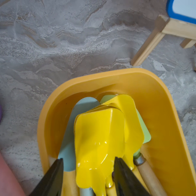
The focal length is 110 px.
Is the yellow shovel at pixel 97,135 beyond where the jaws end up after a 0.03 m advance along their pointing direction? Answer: no
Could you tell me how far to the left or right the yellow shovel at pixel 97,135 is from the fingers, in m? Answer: 0.008 m right
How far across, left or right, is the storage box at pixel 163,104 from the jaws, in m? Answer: 0.102 m right
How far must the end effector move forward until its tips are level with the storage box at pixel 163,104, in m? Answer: roughly 0.068 m
